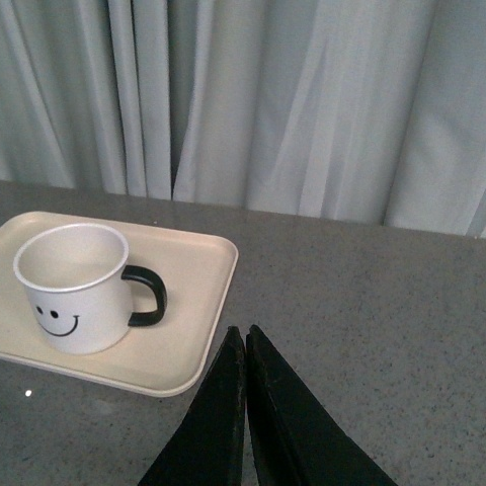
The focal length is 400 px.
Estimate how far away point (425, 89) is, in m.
0.43
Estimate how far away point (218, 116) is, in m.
0.51
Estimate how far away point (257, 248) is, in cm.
50.2
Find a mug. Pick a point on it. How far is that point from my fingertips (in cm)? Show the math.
Where the fingertips would meet: at (243, 338), depth: about 10.0 cm
Mug: at (73, 272), depth: about 38.4 cm
Ahead = object depth - fingertip depth = 38.4 - 10.0 = 28.4 cm
Right of the fingertips: about -14.0 cm
Down from the fingertips: about 0.1 cm
Distance = sqrt(ahead^2 + right^2 + down^2) = sqrt(28.4^2 + (-14.0)^2 + 0.1^2) = 31.7 cm
